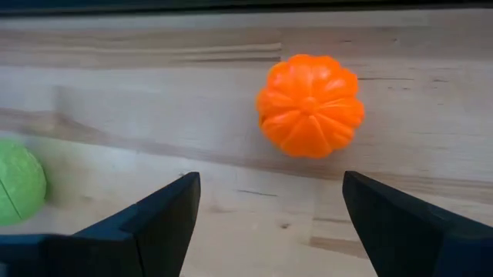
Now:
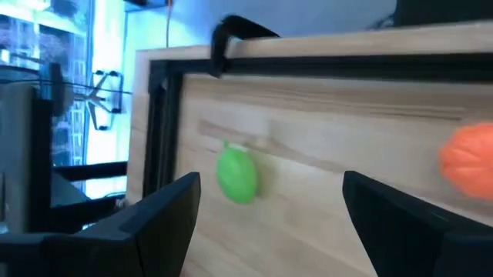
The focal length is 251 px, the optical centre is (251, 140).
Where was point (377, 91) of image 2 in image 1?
[185, 29]
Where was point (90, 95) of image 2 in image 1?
out of view
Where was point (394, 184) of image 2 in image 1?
[219, 156]
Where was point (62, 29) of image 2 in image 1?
out of view
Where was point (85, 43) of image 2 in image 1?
out of view
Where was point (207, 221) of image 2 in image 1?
out of view
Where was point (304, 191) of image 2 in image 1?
[113, 186]
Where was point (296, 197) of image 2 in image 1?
[105, 196]
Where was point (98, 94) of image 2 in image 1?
out of view
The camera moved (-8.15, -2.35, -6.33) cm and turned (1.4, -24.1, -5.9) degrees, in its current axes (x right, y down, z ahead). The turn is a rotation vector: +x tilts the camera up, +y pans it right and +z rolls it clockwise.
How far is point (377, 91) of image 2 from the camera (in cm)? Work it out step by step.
Same point in image 1: (185, 29)
Lens distortion: small
Corrected for the turn = (185, 29) rotated by (-1.4, 24.1, 5.9) degrees = (304, 37)
Shift in x = 304 − 377 = -73 px
Pixels from centre = 304 − 251 = 53 px
Depth = (focal length × move right − pixels from centre × move ahead) / shift = (251 × (-8.15) − 53 × (-6.33)) / (-73) = (-2045.65 − (-335.49)) / (-73) = -1710.16 / (-73) = 23.4 cm
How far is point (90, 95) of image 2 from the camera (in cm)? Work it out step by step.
Same point in image 1: out of view, so can't triangulate
Depth ≈ 239.9 cm
